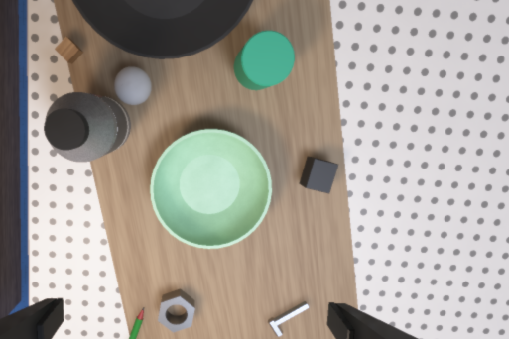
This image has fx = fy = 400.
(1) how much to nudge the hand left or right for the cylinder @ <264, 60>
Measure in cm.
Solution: Right by 5.8 centimeters.
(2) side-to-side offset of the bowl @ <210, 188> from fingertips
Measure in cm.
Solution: Right by 1.4 centimeters.
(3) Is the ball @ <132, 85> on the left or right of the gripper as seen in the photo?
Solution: Left.
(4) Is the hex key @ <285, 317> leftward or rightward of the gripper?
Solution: Right.
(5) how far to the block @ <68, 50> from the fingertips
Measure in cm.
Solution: About 32.3 centimeters.
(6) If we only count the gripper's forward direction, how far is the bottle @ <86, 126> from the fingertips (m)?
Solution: About 0.153 meters.
